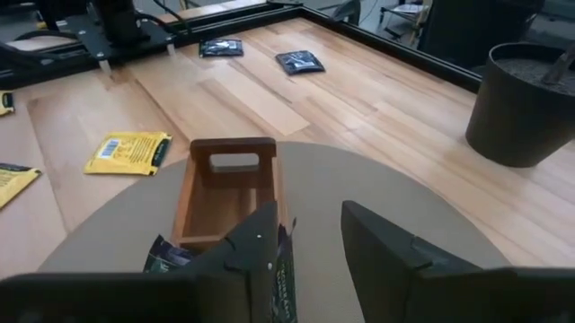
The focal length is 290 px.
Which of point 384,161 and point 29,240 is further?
point 384,161

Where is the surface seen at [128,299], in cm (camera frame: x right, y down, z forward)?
(-1.9, 1.6, 3.5)

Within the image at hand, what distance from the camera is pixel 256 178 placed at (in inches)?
10.34

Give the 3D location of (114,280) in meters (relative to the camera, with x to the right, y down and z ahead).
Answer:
(-0.020, 0.014, 0.034)

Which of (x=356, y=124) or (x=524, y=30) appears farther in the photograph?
(x=524, y=30)

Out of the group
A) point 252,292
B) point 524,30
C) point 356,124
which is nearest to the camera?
point 252,292

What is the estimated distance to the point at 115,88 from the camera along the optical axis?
1.349 ft

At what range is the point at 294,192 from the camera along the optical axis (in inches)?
11.20

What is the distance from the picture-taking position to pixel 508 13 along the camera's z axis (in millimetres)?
1742

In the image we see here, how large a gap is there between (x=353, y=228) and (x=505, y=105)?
0.286m

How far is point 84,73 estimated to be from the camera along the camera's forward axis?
43.9 cm

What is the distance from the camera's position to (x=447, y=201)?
0.283m

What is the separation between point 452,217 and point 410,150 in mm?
95

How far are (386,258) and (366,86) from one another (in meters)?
0.405

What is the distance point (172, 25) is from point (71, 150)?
331mm

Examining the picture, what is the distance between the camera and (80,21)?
0.517 meters

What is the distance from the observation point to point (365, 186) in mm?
293
